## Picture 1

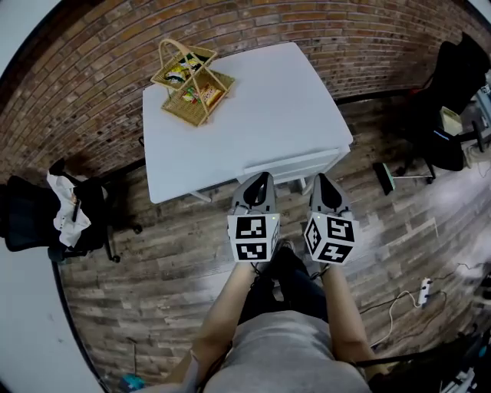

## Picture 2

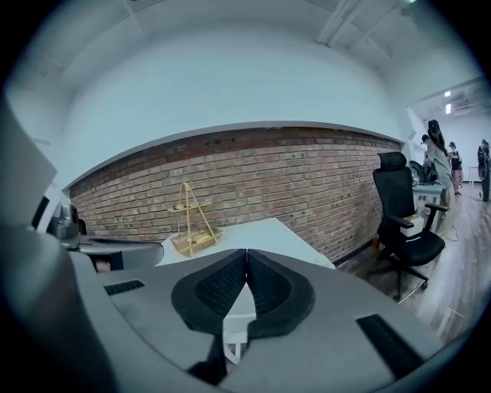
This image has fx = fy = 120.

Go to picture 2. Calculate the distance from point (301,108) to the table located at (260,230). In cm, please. Taking depth into account, point (301,108) and the table located at (260,230) are 93.4 cm apart.
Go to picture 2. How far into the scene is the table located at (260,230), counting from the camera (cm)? The table located at (260,230) is at a depth of 67.8 cm.
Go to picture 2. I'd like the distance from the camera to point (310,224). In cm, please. Point (310,224) is at a depth of 90.8 cm.
